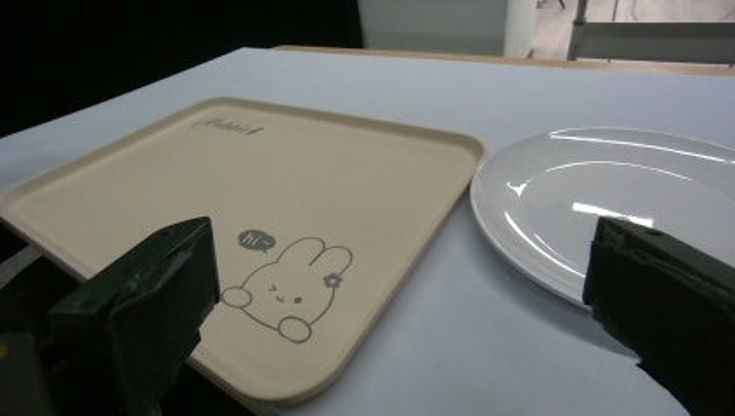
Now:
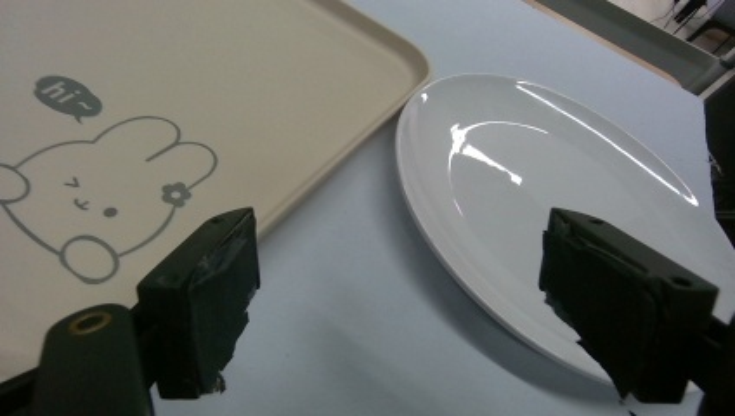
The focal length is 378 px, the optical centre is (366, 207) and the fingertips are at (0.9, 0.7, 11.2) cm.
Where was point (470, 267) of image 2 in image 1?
[560, 280]
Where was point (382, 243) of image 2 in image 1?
[484, 281]
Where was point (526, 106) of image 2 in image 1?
[577, 148]
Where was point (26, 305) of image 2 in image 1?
[268, 361]
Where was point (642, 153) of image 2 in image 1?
[708, 148]
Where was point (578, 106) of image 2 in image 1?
[626, 132]
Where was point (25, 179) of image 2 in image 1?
[248, 292]
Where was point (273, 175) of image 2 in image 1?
[391, 254]
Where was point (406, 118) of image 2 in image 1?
[475, 189]
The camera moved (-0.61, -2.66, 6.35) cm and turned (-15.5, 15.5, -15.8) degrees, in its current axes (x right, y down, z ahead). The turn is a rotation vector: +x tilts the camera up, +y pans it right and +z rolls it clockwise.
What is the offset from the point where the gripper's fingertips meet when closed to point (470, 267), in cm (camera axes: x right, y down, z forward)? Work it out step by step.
Same point in image 1: (560, 280)
Lens distortion: small
Corrected for the turn = (560, 280) rotated by (15.5, -15.5, 15.8) degrees = (431, 207)
Parallax in y = 207 - 267 = -60 px
Pixels from centre = 207 - 207 = 0 px
Depth = (focal length * move down - pixels from centre * move ahead) / parallax = (378 * (-2.66) - 0 * 6.35) / (-60) = (-1005.48 - 0) / (-60) = -1005.48 / (-60) = 16.8 cm
Right of the camera = (x - centre x) * depth / focal length = (470 - 366) * 16.8 / 378 = 4.6 cm
Down from the camera = (y - centre y) * depth / focal length = (267 - 207) * 16.8 / 378 = 2.7 cm
Offset = (right, down, depth) - fingertips = (4.6, 2.7, 16.8) - (0.9, 0.7, 11.2) = (3.7, 2.0, 5.6) cm
Would closing now pinch that exact spot? no
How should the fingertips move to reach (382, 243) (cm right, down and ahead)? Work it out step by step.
Same point in image 1: (484, 281)
Lens distortion: small
Corrected for the turn = (484, 281) rotated by (15.5, -15.5, 15.8) degrees = (368, 191)
Parallax in y = 191 - 243 = -52 px
Pixels from centre = 191 - 207 = -16 px
Depth = (focal length * move down - pixels from centre * move ahead) / parallax = (378 * (-2.66) - (-16) * 6.35) / (-52) = (-1005.48 - (-101.6)) / (-52) = -903.88 / (-52) = 17.4 cm
Right of the camera = (x - centre x) * depth / focal length = (382 - 366) * 17.4 / 378 = 0.7 cm
Down from the camera = (y - centre y) * depth / focal length = (243 - 207) * 17.4 / 378 = 1.7 cm
Offset = (right, down, depth) - fingertips = (0.7, 1.7, 17.4) - (0.9, 0.7, 11.2) = (-0.2, 1.0, 6.2) cm
Would closing now pinch that exact spot? no
